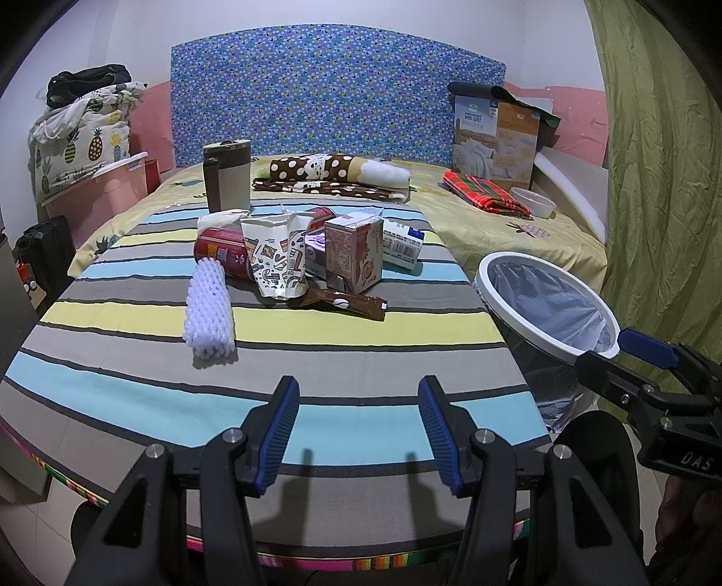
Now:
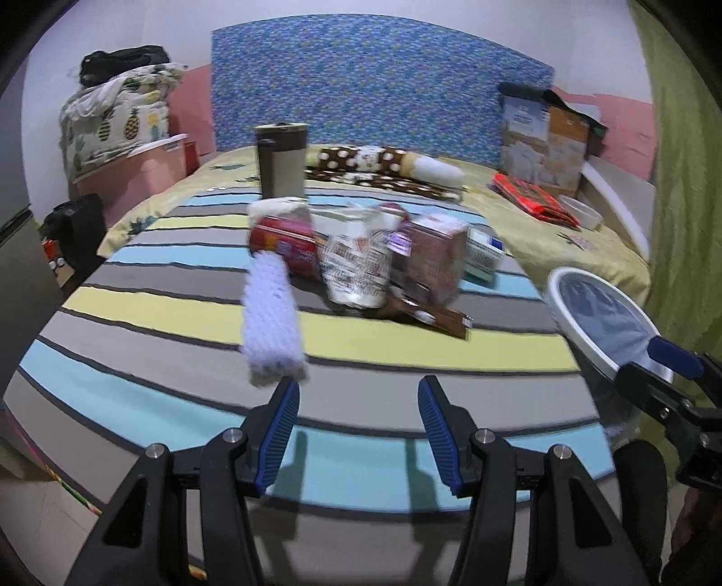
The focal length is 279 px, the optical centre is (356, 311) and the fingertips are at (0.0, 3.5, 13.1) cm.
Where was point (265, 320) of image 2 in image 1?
[203, 315]
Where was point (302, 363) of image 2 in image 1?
[232, 347]
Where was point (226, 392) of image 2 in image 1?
[175, 374]
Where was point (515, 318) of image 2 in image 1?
[437, 300]
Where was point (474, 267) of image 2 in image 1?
[394, 257]
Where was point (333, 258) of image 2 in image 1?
[262, 259]
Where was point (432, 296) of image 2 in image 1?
[349, 285]
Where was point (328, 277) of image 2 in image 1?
[258, 276]
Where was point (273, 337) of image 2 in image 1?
[209, 328]
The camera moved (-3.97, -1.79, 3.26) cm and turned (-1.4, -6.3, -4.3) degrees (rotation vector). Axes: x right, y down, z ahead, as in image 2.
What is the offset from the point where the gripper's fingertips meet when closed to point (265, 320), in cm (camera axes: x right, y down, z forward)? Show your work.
Same point in image 1: (203, 315)
Lens distortion: too large to triangulate
Depth by eye ≈ 17.4 cm
Right of the camera ≈ -5.9 cm
Down from the camera ≈ 0.6 cm
Offset = (right, down, depth) - fingertips = (-5.9, 0.6, 17.4) - (0.0, 3.5, 13.1) = (-5.9, -2.9, 4.3) cm
If I closed now, would that point be between the fingertips? no
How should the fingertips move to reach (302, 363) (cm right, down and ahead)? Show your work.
Same point in image 1: (232, 347)
Lens distortion: too large to triangulate
Depth by eye ≈ 17.2 cm
Right of the camera ≈ -3.5 cm
Down from the camera ≈ 3.4 cm
Offset = (right, down, depth) - fingertips = (-3.5, 3.4, 17.2) - (0.0, 3.5, 13.1) = (-3.5, -0.1, 4.1) cm
If I closed now, would that point be between the fingertips? no
